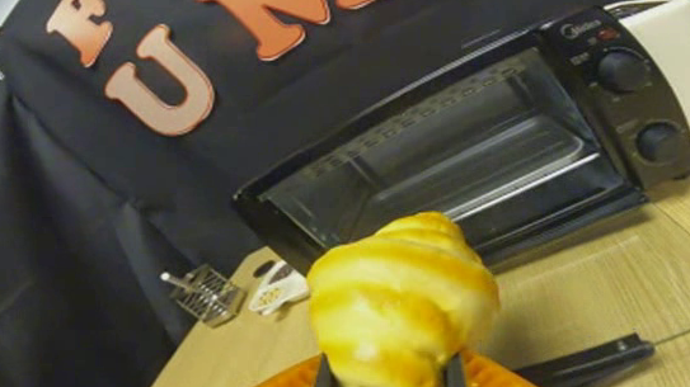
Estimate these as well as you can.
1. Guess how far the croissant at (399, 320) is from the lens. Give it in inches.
Somewhere near 4.5 in.
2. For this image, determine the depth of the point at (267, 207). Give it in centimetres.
33.9 cm or so.
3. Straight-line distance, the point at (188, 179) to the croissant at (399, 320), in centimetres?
approx 104.9 cm
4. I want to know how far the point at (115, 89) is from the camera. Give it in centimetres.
The depth is 84.8 cm.
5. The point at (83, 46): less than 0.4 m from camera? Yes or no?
No
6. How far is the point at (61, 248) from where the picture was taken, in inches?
About 30.1 in.
